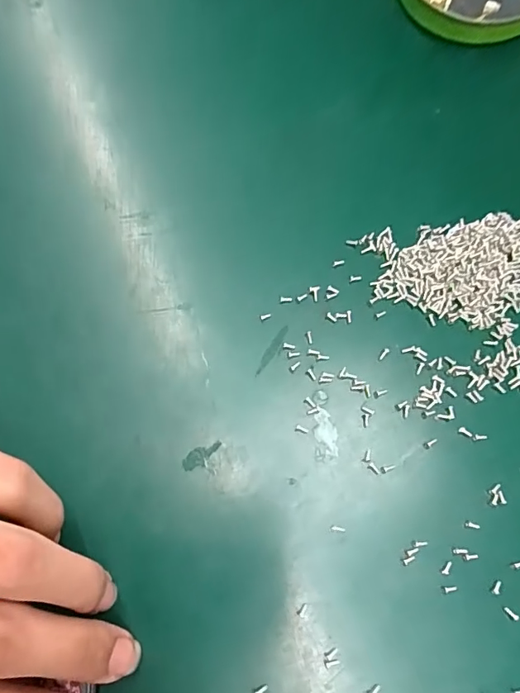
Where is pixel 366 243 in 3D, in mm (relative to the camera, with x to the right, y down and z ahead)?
(39, -37, 191)

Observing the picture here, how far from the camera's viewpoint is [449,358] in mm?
178

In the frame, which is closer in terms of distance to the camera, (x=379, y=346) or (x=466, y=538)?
(x=466, y=538)

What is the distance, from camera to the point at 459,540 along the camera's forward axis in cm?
15.6

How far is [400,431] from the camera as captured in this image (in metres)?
0.17

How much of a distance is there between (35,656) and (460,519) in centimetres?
13.2

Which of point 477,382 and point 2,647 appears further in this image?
point 477,382

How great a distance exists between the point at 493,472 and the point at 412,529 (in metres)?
0.03

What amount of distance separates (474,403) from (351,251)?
7.1cm

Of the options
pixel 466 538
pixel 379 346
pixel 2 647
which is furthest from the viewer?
pixel 379 346

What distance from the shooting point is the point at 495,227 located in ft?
0.64

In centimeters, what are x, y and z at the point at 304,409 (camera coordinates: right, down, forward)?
(1.5, 2.2, 16.9)

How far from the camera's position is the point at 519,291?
18.9 centimetres

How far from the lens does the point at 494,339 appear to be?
182 millimetres

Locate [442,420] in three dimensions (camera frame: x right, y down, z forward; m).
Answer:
(0.062, 0.026, 0.170)

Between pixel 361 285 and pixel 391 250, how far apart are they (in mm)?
18

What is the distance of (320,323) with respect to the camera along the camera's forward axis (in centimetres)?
18.0

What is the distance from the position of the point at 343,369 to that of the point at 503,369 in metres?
0.06

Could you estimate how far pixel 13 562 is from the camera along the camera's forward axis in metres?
0.10

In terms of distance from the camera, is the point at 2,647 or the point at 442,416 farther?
the point at 442,416

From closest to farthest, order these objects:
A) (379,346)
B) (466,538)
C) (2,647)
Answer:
1. (2,647)
2. (466,538)
3. (379,346)

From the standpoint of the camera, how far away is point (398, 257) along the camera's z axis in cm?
19.0

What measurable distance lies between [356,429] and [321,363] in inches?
1.02
